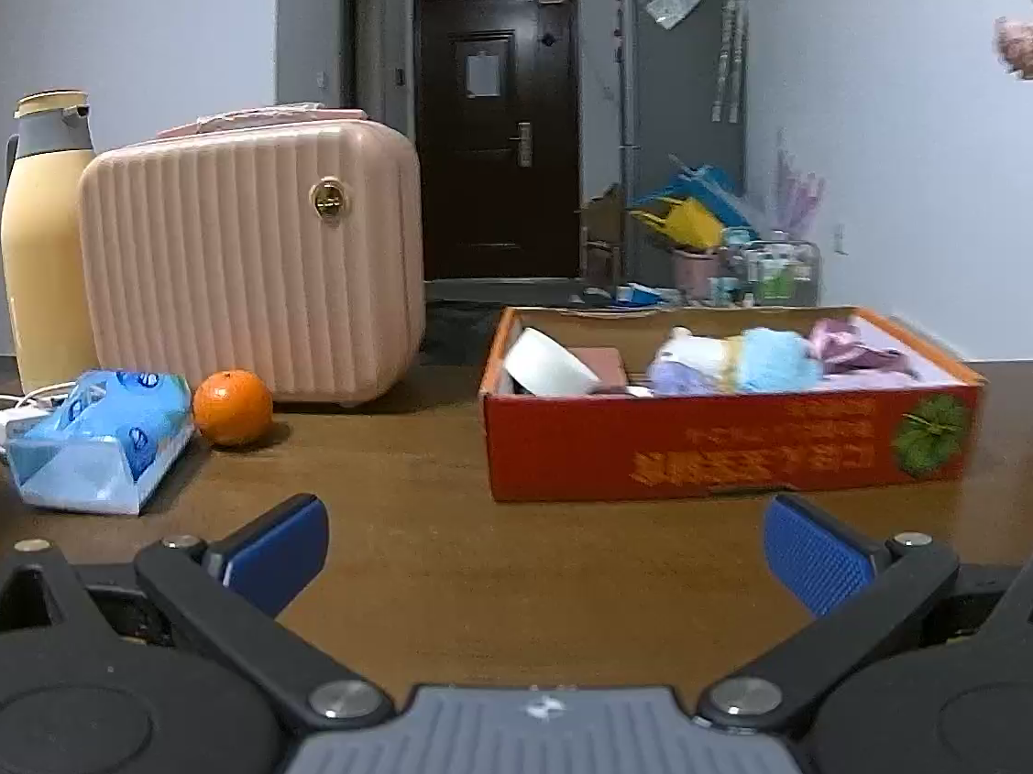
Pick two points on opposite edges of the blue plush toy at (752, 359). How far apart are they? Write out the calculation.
True size ~ 12.9 cm
Opposite edges: (652, 361), (816, 359)
Size in the image = sqrt((816 - 652)**2 + (361 - 359)**2) = 164 px
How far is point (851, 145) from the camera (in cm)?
173.8
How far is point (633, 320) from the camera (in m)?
0.61
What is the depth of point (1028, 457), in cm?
42.5
